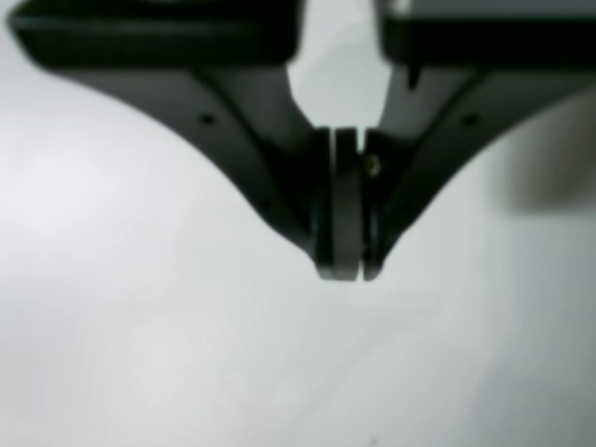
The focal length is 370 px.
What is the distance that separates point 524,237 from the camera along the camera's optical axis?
216mm

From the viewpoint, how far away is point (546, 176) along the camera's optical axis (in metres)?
0.210

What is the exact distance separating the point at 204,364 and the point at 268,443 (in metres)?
0.067

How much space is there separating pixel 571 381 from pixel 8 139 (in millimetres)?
371

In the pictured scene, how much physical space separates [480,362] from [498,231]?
0.087 metres

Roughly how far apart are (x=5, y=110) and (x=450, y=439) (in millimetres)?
332

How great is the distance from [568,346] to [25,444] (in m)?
0.353

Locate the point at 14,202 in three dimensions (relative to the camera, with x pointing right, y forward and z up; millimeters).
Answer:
(-159, 229, 12)

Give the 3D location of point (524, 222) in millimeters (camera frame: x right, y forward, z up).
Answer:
(139, 215, 0)

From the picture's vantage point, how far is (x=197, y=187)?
0.729 feet

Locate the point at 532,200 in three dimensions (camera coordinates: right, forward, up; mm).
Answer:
(143, 213, 14)

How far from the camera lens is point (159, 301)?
234 mm

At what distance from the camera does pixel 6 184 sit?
228mm

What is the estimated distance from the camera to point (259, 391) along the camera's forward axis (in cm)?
23.9

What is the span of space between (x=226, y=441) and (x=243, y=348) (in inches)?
2.49

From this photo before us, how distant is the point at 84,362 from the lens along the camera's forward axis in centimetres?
24.2

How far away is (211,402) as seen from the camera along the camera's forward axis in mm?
242

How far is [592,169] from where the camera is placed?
0.208m
